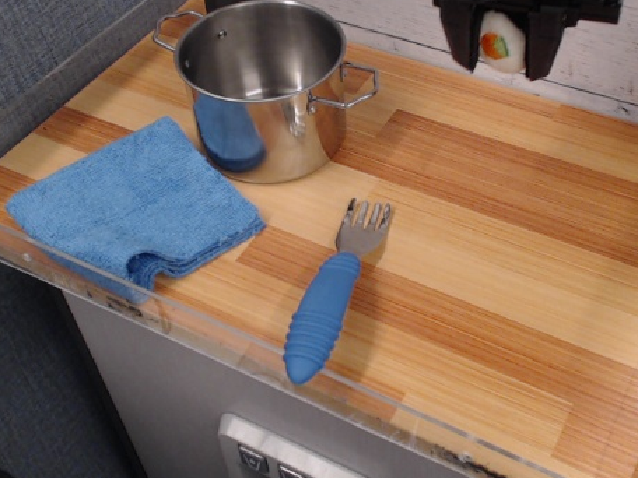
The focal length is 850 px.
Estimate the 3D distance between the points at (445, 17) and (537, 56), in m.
0.047
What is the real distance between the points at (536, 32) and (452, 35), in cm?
4.1
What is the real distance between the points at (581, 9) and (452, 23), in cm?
5.9
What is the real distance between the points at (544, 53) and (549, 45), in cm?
0.7
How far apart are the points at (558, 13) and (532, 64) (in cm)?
3.8
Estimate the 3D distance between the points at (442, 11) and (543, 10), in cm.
4.7
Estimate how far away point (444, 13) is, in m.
0.392
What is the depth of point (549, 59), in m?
0.397
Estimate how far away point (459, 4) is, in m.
0.385
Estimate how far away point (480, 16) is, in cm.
41.6
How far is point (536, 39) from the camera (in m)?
0.388
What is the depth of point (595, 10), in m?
0.375
